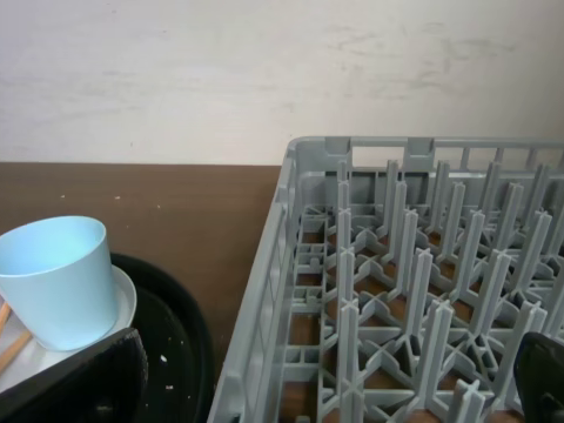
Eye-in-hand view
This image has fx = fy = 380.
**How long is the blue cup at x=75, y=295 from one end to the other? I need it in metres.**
around 0.099 m

